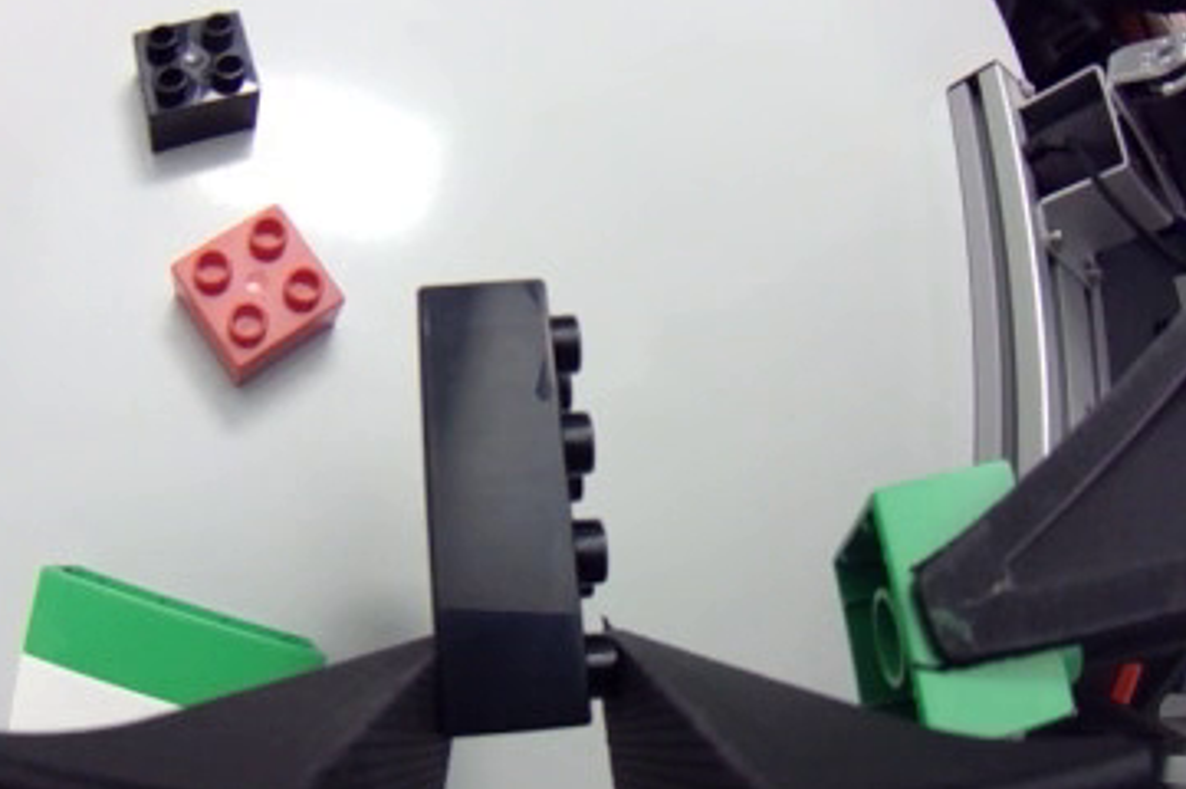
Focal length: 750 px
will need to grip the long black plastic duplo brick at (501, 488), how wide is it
Roughly 22 mm.
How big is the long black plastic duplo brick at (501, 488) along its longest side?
Roughly 71 mm at its longest.
